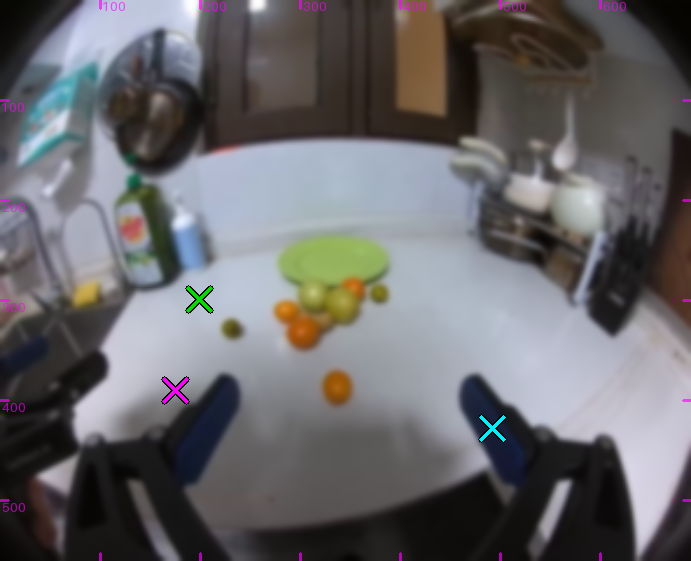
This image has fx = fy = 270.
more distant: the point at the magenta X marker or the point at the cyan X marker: The point at the magenta X marker
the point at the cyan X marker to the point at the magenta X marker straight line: 34.2 centimetres
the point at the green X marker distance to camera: 44.6 centimetres
